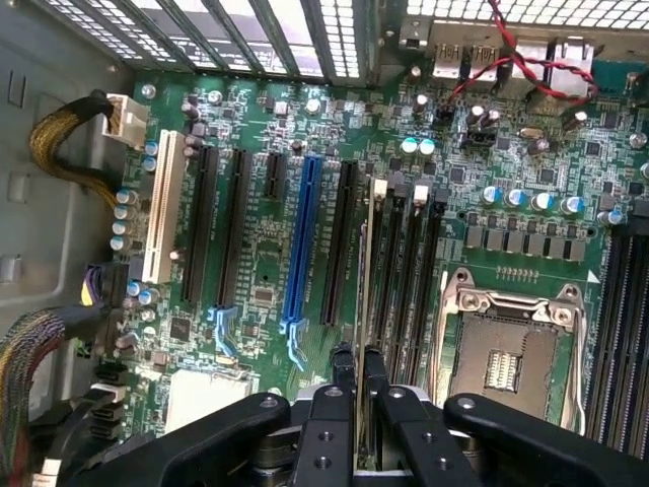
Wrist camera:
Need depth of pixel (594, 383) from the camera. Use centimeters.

20.2 cm

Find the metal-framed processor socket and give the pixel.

(507, 346)

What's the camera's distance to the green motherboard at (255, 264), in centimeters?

22.9 cm

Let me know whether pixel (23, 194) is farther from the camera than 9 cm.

Yep

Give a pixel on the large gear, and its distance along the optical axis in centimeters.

Not in frame

